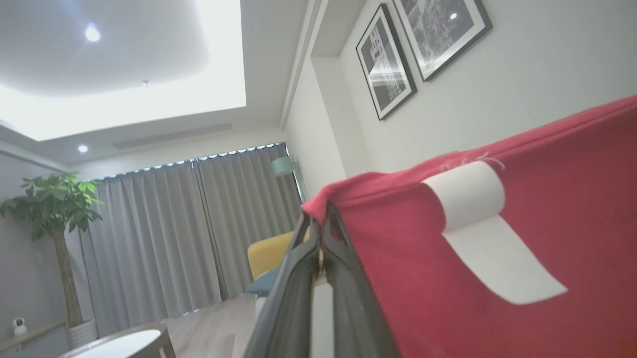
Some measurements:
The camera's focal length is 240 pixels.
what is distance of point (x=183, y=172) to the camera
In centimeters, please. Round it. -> 355 centimeters
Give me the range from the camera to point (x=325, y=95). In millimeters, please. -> 2119 millimeters
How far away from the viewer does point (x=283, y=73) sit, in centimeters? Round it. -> 265 centimeters
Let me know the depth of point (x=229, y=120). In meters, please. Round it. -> 3.34 meters
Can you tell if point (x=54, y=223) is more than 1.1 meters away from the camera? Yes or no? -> yes
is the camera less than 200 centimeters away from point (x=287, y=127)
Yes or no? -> no
